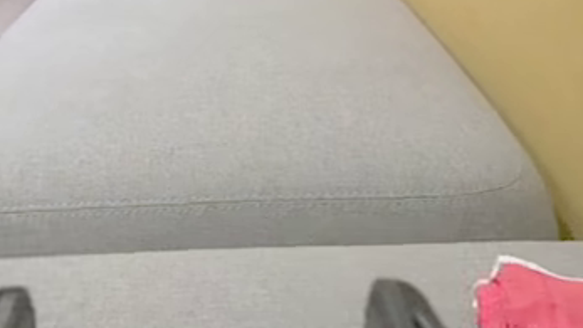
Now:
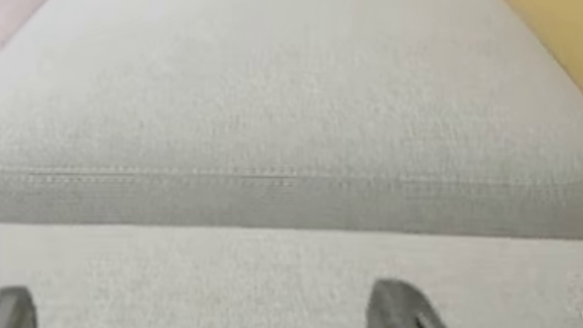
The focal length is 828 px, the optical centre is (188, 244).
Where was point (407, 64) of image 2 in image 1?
[329, 90]
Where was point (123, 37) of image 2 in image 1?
[63, 80]
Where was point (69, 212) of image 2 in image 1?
[18, 247]
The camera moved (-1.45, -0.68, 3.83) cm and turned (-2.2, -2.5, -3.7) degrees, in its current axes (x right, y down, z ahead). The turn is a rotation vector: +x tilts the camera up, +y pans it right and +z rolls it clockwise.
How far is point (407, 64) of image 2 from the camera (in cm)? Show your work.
Match in image 1: (329, 90)
Lens distortion: small
With the camera's turn undone = (329, 90) rotated by (2.2, 2.5, 3.7) degrees = (379, 66)
Disparity in x = 379 − 407 = -28 px
Pixels from centre = 379 − 188 = 191 px
Depth = (focal length × move right − pixels from centre × move ahead) ÷ disparity = (828 × (-1.45) − 191 × 3.83) ÷ (-28) = (-1200.6 − 731.53) ÷ (-28) = -1932.13 ÷ (-28) = 69.0 cm
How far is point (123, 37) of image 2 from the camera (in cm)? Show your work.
Match in image 1: (63, 80)
Lens distortion: small
With the camera's turn undone = (63, 80) rotated by (2.2, 2.5, 3.7) degrees = (111, 41)
Disparity in x = 111 − 123 = -12 px
Pixels from centre = 111 − 188 = -77 px
Depth = (focal length × move right − pixels from centre × move ahead) ÷ disparity = (828 × (-1.45) − (-77) × 3.83) ÷ (-12) = (-1200.6 − (-294.91)) ÷ (-12) = -905.69 ÷ (-12) = 75.5 cm
